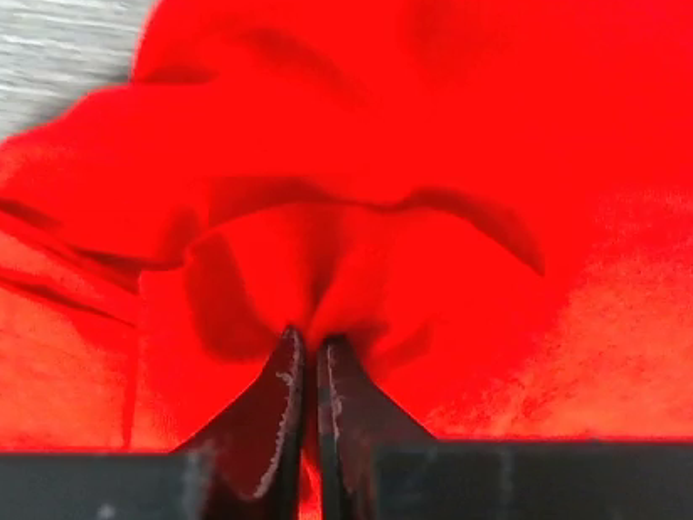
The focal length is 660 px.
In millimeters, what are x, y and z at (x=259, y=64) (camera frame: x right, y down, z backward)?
(-18, -40, -134)

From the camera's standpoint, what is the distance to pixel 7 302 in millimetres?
167

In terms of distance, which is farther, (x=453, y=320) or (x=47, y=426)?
(x=47, y=426)

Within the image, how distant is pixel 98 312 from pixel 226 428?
0.09 meters

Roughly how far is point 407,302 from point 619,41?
6.7 centimetres

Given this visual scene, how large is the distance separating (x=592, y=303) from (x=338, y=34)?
8.1cm

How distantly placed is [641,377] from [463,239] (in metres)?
0.06

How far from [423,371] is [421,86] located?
63mm

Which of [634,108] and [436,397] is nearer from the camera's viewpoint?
[634,108]

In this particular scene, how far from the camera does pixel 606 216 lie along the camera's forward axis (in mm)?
142

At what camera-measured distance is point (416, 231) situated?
5.78 inches

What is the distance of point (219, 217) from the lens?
0.15 metres

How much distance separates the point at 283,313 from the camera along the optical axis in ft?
0.49

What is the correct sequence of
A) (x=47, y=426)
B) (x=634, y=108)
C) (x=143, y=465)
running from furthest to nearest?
(x=47, y=426) → (x=634, y=108) → (x=143, y=465)

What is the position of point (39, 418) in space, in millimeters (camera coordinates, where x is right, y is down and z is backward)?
(-86, 44, -183)

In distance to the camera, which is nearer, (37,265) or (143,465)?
(143,465)

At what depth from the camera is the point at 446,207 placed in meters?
0.15

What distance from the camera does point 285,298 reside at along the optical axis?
15.0 centimetres

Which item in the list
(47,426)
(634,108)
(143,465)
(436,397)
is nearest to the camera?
(143,465)

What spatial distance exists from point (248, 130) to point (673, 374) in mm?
114

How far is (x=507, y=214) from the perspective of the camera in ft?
0.48

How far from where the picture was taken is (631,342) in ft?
0.51

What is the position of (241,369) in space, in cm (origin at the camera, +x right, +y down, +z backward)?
(-2.5, 2.6, -15.8)
